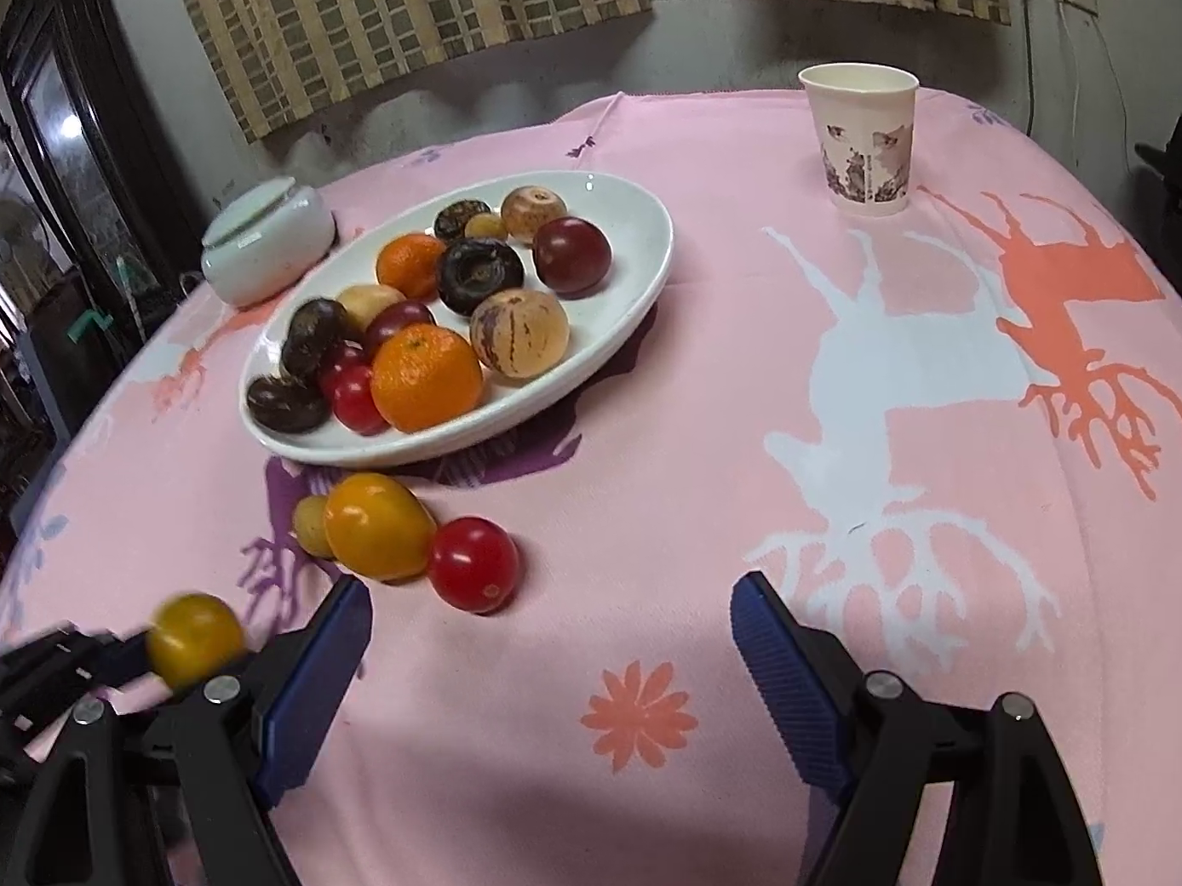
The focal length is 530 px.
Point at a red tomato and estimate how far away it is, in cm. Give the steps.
Pixel: (473, 559)
Edges: (468, 611), (480, 518)
Size in pixels = √((480 − 468)² + (611 − 518)²) = 94 px
True size ≈ 3.1 cm
Depth = focal length × true size ÷ size in pixels = 530 × 3.1 ÷ 94 = 17.5 cm
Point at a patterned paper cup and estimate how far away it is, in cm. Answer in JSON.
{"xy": [861, 105], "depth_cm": 19.7}
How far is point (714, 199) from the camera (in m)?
0.30
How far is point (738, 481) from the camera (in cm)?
17.4
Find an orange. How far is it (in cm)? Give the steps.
Pixel: (426, 371)
Edges: (372, 396), (475, 354)
Size in pixels = √((475 − 372)² + (396 − 354)²) = 111 px
True size ≈ 4.5 cm
Depth = focal length × true size ÷ size in pixels = 530 × 4.5 ÷ 111 = 21.5 cm
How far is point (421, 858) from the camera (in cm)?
11.7
